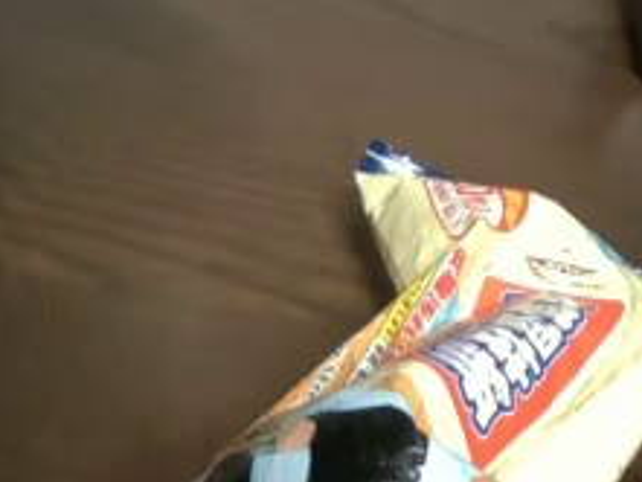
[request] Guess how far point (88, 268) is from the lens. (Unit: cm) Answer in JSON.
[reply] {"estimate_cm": 32.0}
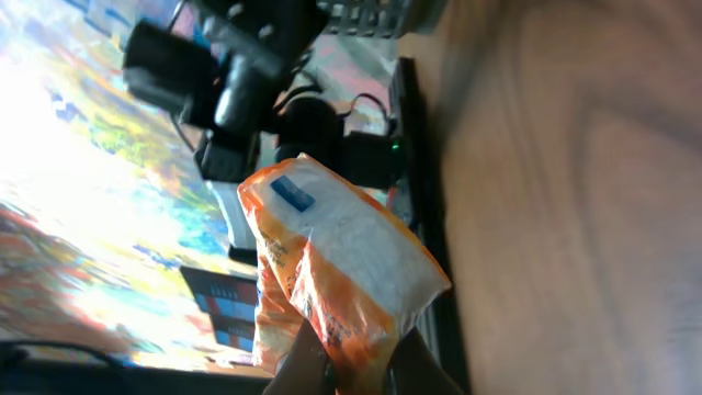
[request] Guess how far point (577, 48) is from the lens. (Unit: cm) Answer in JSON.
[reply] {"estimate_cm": 18.9}
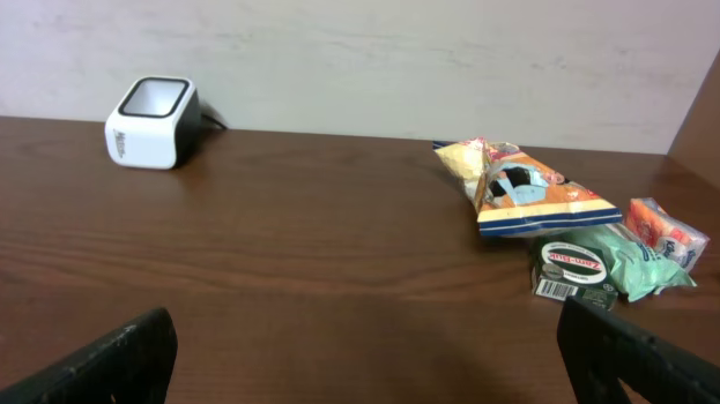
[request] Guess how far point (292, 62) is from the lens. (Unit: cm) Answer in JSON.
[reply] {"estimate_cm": 54.2}
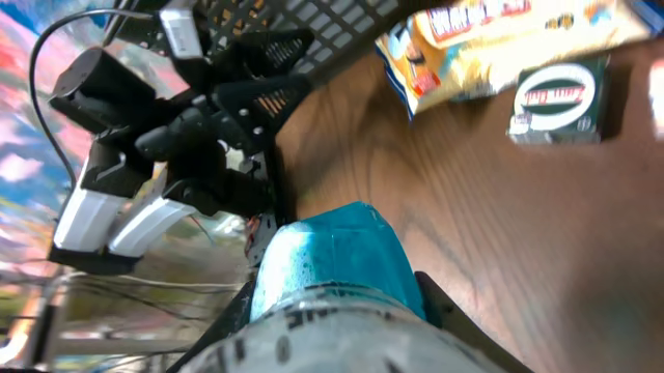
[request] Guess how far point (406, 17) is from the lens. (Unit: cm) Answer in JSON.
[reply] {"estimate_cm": 42.4}
